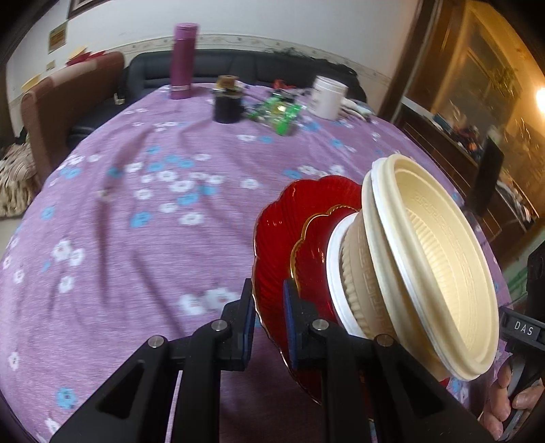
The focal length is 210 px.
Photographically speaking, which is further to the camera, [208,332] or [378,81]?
[378,81]

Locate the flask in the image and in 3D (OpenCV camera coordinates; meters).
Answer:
[184, 61], at (-0.217, -0.417, 0.361)

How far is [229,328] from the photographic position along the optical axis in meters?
0.075

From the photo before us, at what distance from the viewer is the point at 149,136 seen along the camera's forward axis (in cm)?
27.9

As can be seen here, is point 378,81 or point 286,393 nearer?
point 286,393

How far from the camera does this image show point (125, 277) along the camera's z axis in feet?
0.463

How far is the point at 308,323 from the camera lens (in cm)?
7.8

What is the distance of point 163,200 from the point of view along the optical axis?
205 millimetres

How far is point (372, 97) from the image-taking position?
1466mm

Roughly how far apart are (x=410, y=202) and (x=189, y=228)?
7.64 inches

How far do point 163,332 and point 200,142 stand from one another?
0.269 m

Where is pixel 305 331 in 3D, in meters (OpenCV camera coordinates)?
(0.013, 0.039, 0.074)

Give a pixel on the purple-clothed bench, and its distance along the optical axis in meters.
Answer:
(143,211), 0.190 meters

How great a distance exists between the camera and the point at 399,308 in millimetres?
65

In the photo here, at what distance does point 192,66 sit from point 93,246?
50.3 centimetres

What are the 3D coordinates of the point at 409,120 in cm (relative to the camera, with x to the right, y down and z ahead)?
(96.4, -76.5, 108.5)

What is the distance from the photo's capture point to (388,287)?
0.070m

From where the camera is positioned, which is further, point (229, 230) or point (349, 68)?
point (349, 68)

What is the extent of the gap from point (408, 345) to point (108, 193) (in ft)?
0.932
